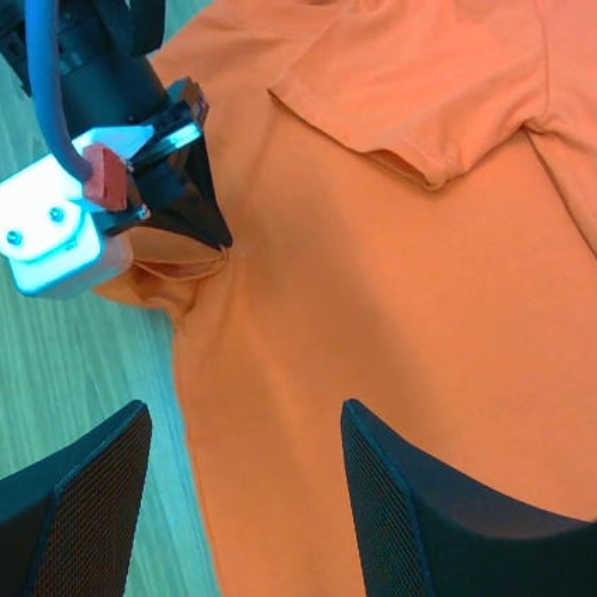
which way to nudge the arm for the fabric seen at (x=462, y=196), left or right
right
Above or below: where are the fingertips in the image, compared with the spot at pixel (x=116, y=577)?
above
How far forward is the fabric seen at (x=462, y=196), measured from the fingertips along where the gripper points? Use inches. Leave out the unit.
7.7
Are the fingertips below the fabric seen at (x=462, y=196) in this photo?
yes
